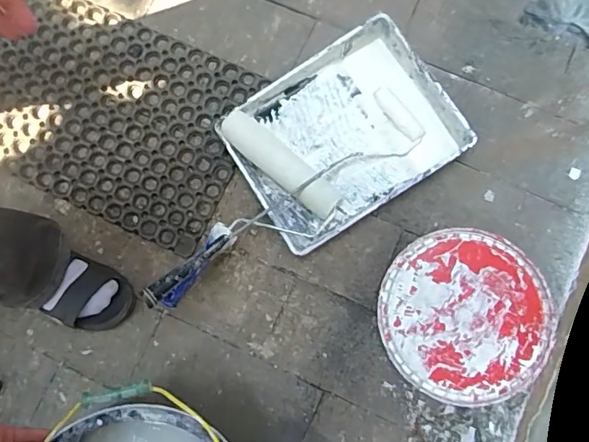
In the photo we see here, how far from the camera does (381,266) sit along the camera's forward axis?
2.740ft

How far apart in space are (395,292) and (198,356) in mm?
349

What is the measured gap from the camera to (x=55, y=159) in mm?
882

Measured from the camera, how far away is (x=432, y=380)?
2.588 feet

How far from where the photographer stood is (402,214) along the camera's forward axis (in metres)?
0.856

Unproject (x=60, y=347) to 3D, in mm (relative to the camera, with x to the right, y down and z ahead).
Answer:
(-402, 218, 832)

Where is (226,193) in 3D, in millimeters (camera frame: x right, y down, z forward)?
(-122, -48, 864)

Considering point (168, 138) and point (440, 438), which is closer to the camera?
point (440, 438)

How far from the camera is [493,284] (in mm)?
813

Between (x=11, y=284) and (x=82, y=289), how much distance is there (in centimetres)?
12.9

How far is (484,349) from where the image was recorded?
79.3 cm

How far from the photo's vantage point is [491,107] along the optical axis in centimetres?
89.9

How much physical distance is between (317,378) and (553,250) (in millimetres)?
468

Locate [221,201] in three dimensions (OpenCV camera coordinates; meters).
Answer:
(-0.130, -0.034, 0.861)

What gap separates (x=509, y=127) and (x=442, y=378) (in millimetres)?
465

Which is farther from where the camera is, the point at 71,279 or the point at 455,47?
the point at 455,47

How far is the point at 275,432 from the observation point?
794mm

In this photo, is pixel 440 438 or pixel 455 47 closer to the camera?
pixel 440 438

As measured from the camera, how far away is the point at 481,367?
788 millimetres

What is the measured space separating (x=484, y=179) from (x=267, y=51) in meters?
0.466

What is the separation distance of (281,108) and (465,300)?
0.461 meters
